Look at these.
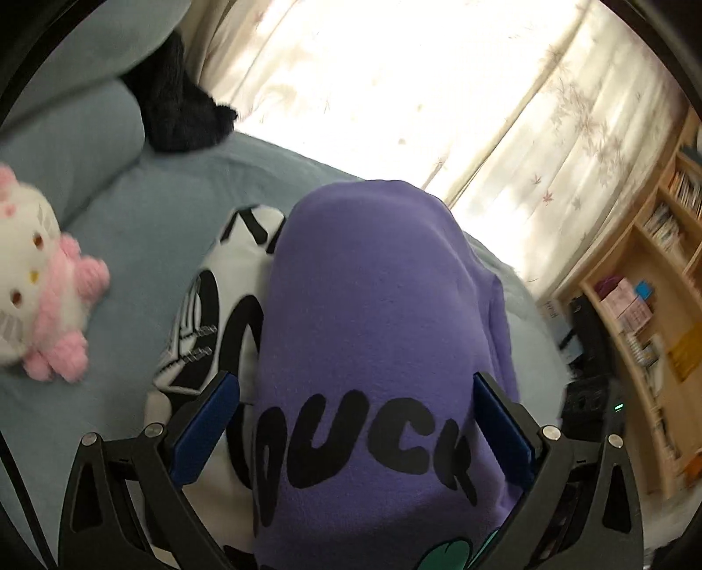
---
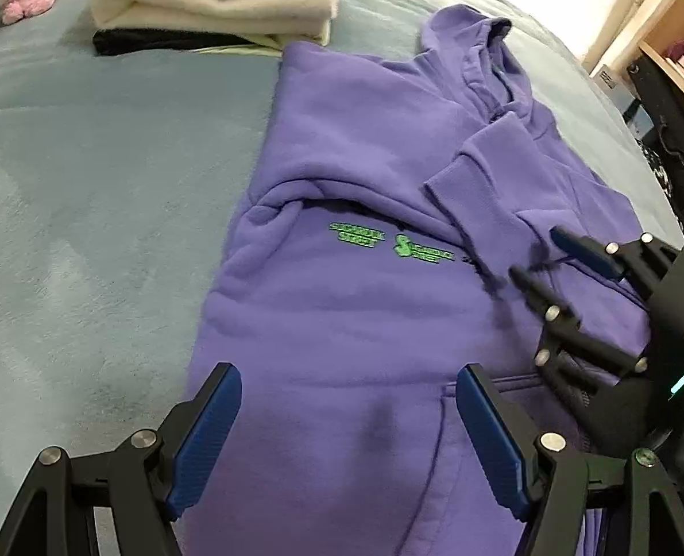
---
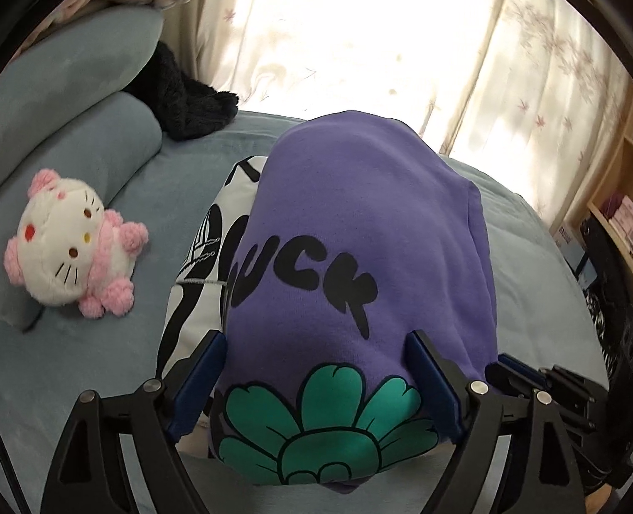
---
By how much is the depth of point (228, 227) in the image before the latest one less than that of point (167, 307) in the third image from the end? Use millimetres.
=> 131 mm
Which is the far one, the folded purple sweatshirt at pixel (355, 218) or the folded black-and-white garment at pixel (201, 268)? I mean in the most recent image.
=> the folded black-and-white garment
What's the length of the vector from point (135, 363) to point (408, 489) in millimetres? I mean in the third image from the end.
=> ~326 mm
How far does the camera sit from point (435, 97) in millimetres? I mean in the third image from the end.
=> ~634 mm
